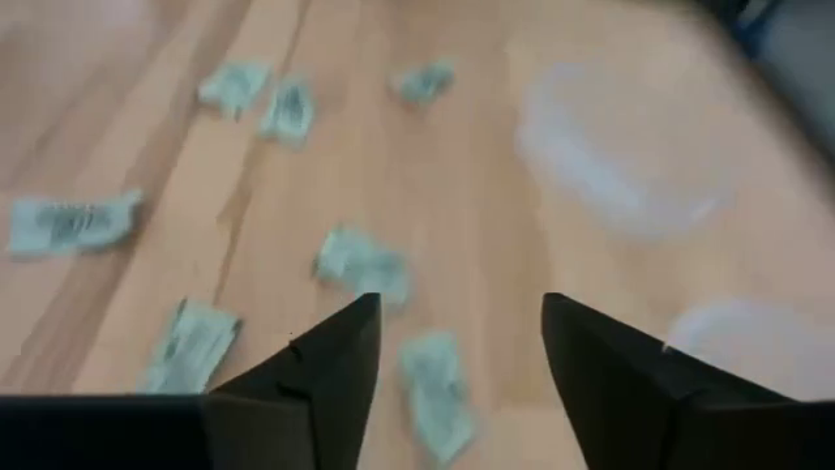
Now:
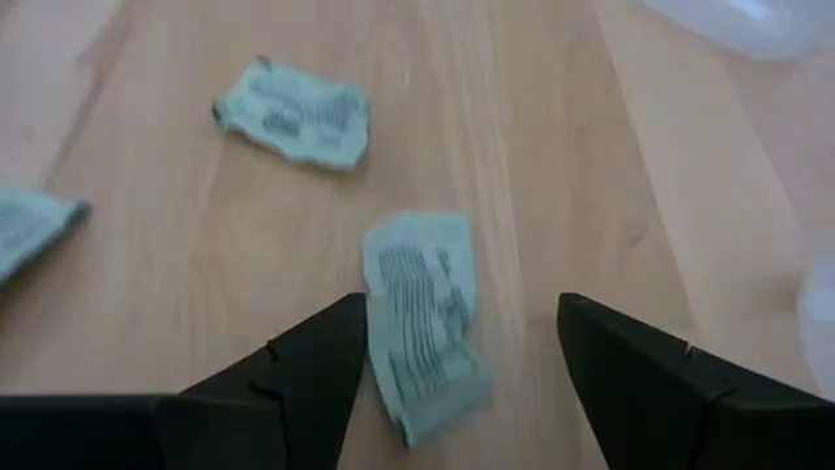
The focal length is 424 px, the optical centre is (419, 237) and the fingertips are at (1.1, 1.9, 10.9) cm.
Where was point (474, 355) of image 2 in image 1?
[465, 415]
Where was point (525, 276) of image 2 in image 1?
[491, 370]
